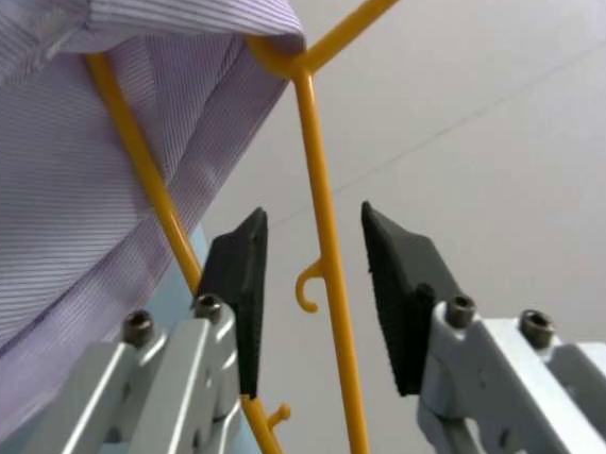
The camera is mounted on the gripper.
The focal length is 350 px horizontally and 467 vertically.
| estimated depth of the spot at pixel (573, 73) | 28.6 inches |
| range to the spot at pixel (451, 196) | 28.4 inches |
| the spot at pixel (566, 95) depth from viewpoint | 28.6 inches |
| distance from camera to the spot at pixel (565, 125) | 28.4 inches |
| the spot at pixel (531, 265) depth (from camera) | 27.4 inches |
| camera depth of the spot at pixel (480, 213) | 28.4 inches |
| the spot at pixel (477, 3) depth value | 29.7 inches |
